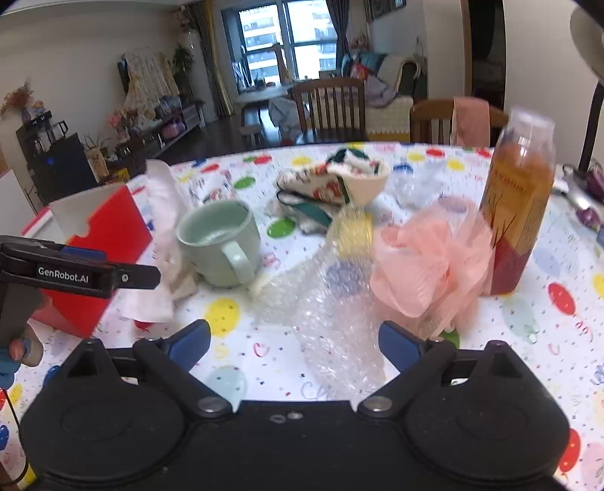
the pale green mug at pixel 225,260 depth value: 273 mm
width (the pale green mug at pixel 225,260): 80 mm
